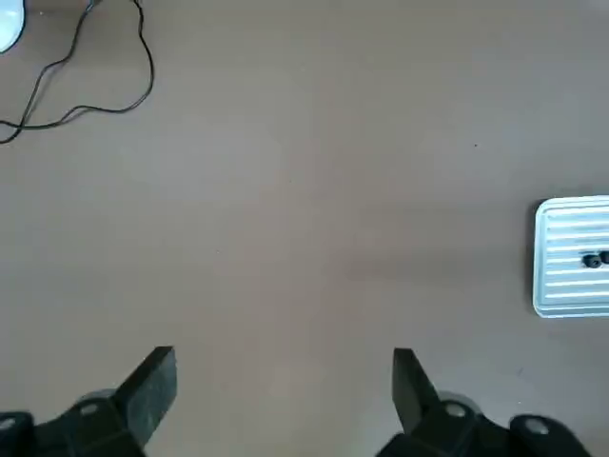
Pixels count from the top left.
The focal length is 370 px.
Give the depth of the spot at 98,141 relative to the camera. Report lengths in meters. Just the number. 0.599
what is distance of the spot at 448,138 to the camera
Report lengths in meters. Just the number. 0.583
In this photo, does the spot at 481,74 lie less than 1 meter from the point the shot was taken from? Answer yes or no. yes
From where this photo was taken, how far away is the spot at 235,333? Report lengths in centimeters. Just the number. 64.0
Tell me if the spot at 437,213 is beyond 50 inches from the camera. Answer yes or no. no
